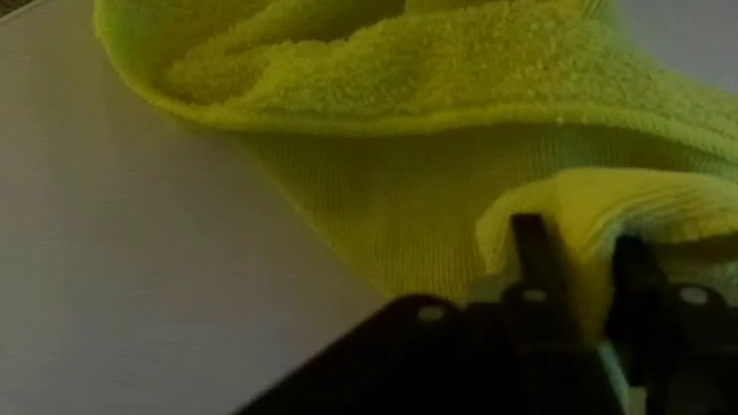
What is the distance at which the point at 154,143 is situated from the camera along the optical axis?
0.250 meters

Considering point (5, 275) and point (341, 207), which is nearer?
point (341, 207)

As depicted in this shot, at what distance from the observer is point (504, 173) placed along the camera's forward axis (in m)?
0.206

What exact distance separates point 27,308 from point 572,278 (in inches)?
7.64

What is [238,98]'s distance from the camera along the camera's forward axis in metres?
0.217

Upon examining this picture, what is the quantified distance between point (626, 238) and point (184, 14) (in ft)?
0.507

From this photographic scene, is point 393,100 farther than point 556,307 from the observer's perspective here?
Yes

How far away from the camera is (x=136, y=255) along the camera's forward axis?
0.833ft

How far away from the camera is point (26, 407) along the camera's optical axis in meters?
0.264

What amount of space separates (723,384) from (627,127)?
10.1 cm

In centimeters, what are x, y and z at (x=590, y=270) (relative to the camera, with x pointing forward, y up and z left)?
(14.8, -1.3, -4.6)

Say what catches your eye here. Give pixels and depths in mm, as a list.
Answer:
- towel (436,69): 200 mm

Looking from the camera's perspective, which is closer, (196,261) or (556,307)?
(556,307)

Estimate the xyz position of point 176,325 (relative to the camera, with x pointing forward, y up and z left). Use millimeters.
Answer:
(253, -39, 63)

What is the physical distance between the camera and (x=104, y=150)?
0.253m

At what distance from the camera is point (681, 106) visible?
183 mm

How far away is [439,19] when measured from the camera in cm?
20.3

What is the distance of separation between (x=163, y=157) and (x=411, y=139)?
3.46 inches
